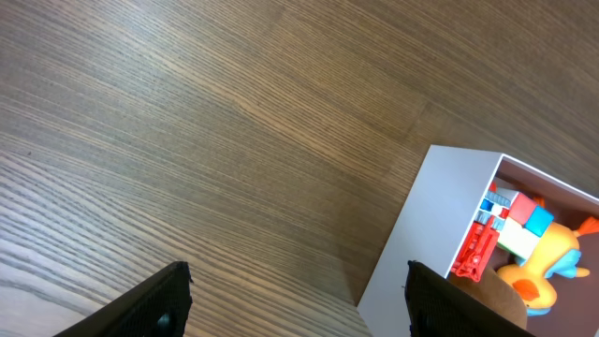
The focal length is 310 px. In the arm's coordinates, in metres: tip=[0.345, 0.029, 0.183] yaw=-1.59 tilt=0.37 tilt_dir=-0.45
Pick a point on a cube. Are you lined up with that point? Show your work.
Cube: pixel (541, 218)
Going straight down, the gripper lands at: (265, 179)
Offset right in the picture: about 0.254 m
Offset up in the picture: about -0.032 m
Picture right, in the arm's axes = (cos(yaw), sin(yaw)) = (cos(-1.59), sin(-1.59)) = (-0.019, -1.000)
Picture up, in the arm's axes = (-sin(yaw), cos(yaw)) = (1.000, -0.019)
Move = offset right * picture right + offset up * picture up = 0.254 * (-0.019, -1.000) + (-0.032) * (1.000, -0.019) = (-0.037, -0.253) m
New position = tip + move = (0.345, 0.029) + (-0.037, -0.253) = (0.308, -0.224) m
Distance to move = sqrt((-0.037)^2 + (-0.253)^2) = 0.256 m
Lined up (within 0.02 m)? 0.256 >= 0.02, so no
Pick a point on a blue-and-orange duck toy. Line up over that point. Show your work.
Blue-and-orange duck toy: pixel (554, 258)
Going straight down, the gripper lands at: (265, 179)
Offset right in the picture: about 0.283 m
Offset up in the picture: about -0.077 m
Picture right, in the arm's axes = (cos(yaw), sin(yaw)) = (cos(-1.59), sin(-1.59)) = (-0.019, -1.000)
Picture up, in the arm's axes = (-sin(yaw), cos(yaw)) = (1.000, -0.019)
Move = offset right * picture right + offset up * picture up = 0.283 * (-0.019, -1.000) + (-0.077) * (1.000, -0.019) = (-0.082, -0.282) m
New position = tip + move = (0.345, 0.029) + (-0.082, -0.282) = (0.263, -0.253) m
Distance to move = sqrt((-0.082)^2 + (-0.282)^2) = 0.294 m
Lined up before the move (within 0.02 m)? 0.294 >= 0.02, so no
